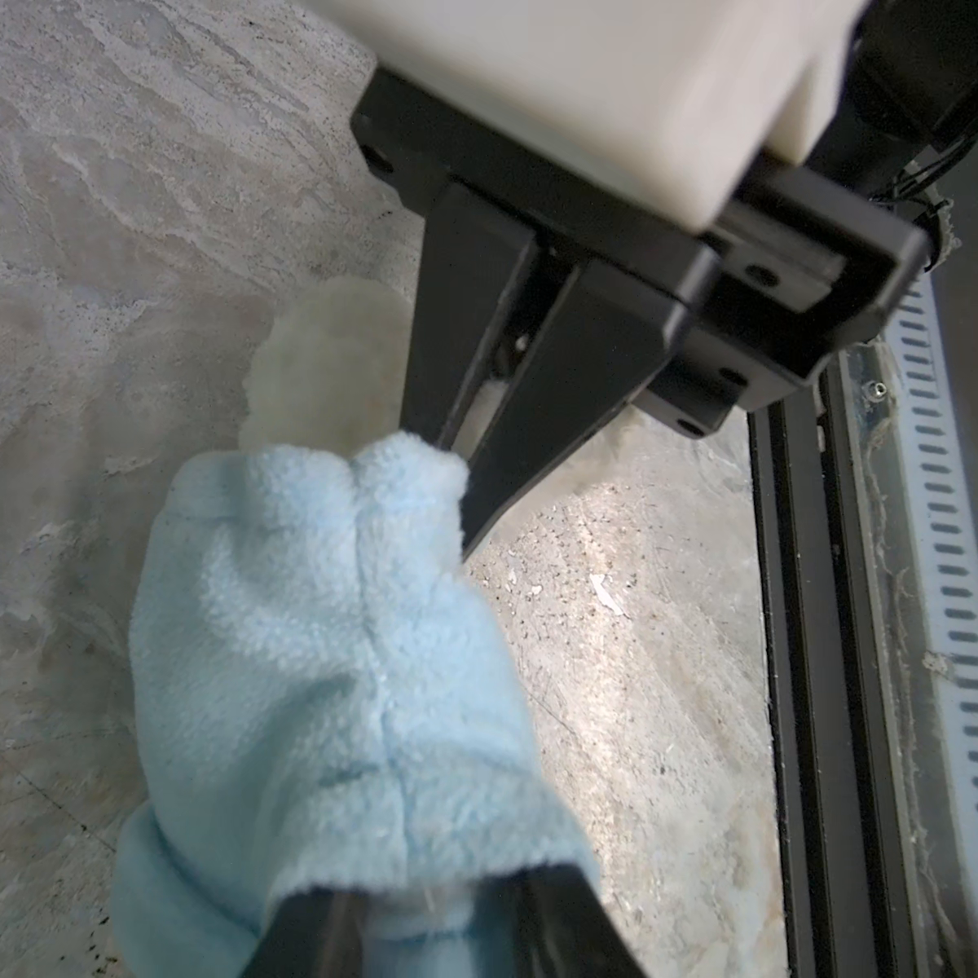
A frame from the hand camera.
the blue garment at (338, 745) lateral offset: Left: 14 millimeters
